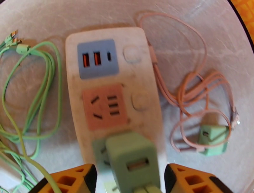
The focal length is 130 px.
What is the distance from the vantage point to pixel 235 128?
18.3 cm

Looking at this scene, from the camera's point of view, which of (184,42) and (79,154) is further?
(184,42)

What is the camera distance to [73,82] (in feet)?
0.337

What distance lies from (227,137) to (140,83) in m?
0.146

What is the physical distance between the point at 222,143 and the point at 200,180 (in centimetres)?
11.2

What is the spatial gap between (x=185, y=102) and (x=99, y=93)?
0.108 meters

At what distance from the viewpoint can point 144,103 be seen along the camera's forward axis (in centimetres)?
11.4

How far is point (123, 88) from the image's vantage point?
11.1cm

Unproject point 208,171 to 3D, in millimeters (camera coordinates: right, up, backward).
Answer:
(134, -117, -167)

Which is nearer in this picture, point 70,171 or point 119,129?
point 70,171

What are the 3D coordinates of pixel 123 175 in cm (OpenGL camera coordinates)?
(-0.2, -4.0, -6.4)

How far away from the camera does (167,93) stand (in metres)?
0.150

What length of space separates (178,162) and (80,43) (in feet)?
0.583

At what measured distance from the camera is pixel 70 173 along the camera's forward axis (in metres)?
0.069

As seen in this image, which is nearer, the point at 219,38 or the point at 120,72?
the point at 120,72

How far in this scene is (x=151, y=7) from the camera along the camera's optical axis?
15.4cm

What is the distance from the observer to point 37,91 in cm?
12.2
